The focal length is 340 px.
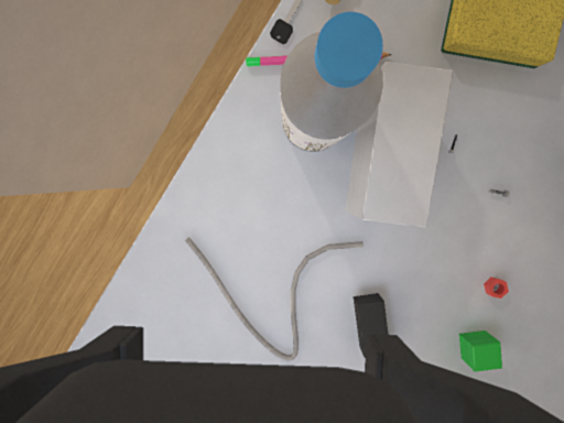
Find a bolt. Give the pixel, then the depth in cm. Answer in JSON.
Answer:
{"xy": [502, 193], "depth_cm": 35.8}

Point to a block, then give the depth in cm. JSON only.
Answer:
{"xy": [369, 317], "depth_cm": 35.3}

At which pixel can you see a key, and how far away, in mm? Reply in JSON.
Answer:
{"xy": [284, 25], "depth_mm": 345}

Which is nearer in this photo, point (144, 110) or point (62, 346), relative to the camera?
point (144, 110)

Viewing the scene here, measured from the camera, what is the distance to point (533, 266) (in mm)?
371

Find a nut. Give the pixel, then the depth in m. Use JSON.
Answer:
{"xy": [500, 290], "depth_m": 0.369}

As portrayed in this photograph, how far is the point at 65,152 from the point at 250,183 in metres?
0.60

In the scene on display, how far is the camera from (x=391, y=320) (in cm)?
37.9

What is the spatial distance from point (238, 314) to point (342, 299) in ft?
0.38

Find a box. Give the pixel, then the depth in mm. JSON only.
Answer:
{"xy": [400, 147], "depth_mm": 278}

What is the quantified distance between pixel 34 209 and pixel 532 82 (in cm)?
143.2

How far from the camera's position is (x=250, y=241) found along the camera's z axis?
1.220 ft

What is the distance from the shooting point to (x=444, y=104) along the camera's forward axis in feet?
0.90

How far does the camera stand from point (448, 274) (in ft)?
1.22

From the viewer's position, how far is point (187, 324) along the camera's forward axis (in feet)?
1.25

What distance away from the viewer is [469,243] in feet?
1.21

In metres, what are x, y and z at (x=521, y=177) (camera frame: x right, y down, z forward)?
(0.255, -0.036, 0.362)

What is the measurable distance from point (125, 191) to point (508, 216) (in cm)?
115.7

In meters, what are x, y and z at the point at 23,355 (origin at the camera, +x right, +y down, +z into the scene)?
(-0.961, 0.535, 1.267)

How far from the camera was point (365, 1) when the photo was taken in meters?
0.35

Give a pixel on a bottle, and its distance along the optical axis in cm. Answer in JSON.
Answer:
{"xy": [342, 67], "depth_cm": 15.5}

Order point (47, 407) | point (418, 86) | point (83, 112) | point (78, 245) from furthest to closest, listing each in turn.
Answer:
point (78, 245) > point (83, 112) > point (418, 86) > point (47, 407)
